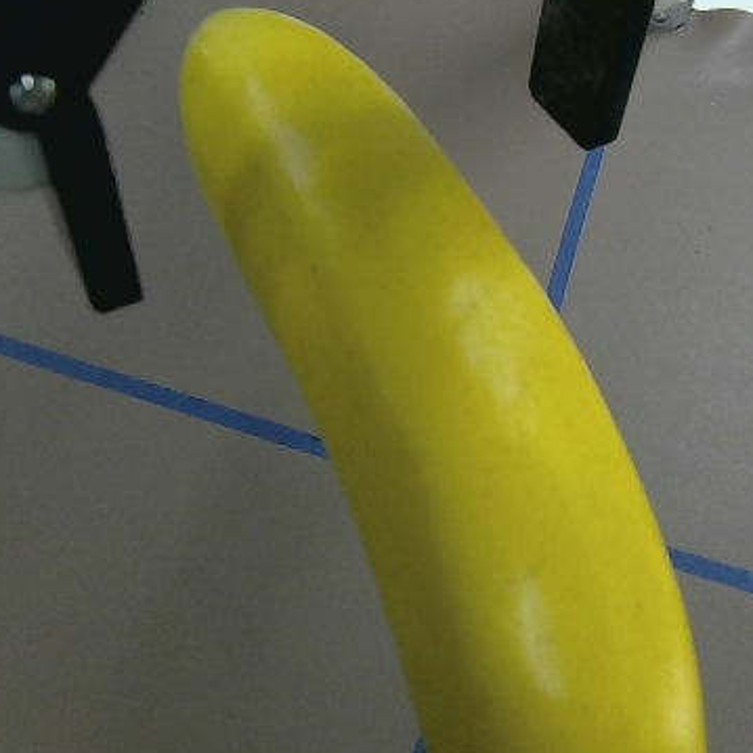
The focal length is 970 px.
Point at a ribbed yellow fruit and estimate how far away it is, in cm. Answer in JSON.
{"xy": [506, 525], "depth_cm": 13.0}
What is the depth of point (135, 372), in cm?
48.5
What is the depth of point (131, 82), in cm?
59.4
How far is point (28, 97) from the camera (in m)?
0.127
